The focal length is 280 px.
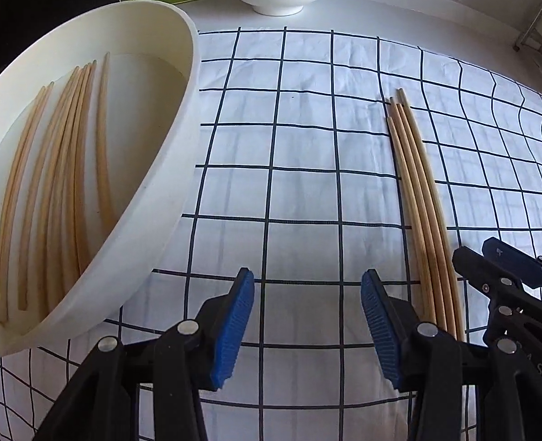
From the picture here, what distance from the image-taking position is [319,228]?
17.8 cm

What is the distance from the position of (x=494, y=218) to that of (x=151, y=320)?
10.62 inches

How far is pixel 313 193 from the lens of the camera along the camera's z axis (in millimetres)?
187

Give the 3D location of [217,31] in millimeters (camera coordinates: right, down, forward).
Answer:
(-63, -193, 238)

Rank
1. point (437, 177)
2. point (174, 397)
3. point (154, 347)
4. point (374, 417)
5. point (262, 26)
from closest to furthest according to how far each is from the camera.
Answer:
point (174, 397)
point (154, 347)
point (374, 417)
point (437, 177)
point (262, 26)

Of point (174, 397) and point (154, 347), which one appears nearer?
point (174, 397)

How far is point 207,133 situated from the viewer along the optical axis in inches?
8.20

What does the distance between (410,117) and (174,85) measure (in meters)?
0.20

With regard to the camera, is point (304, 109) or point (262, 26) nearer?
point (304, 109)

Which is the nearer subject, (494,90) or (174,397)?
(174,397)

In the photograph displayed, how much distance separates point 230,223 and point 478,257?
0.522ft

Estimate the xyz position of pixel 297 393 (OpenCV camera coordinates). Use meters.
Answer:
(0.012, 0.102, 0.142)

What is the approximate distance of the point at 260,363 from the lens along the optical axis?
0.489 ft

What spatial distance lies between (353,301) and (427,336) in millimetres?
94

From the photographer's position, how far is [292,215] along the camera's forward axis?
18.1 centimetres

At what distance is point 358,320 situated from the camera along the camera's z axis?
0.16 m

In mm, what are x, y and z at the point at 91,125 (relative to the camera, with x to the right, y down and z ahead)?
(-149, -73, 184)

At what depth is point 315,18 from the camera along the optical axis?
0.28m

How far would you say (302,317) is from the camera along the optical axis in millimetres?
159

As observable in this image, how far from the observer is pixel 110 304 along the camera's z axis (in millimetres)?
117

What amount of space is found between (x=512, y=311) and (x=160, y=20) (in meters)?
0.29

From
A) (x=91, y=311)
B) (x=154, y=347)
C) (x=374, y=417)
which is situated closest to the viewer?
(x=154, y=347)

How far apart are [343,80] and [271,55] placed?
0.237 feet
